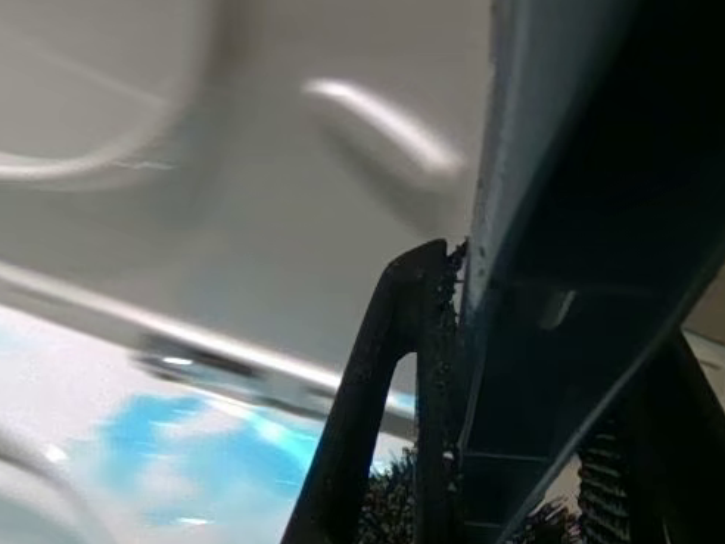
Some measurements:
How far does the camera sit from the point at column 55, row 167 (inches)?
roughly 14.1 inches

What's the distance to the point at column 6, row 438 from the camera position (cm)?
roughly 41.5 centimetres

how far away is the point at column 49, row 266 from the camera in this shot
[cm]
roughly 40.9 centimetres

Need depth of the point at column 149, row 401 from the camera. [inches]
roughly 16.5 inches

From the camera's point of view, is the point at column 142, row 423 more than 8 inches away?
yes

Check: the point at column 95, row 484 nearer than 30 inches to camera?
yes

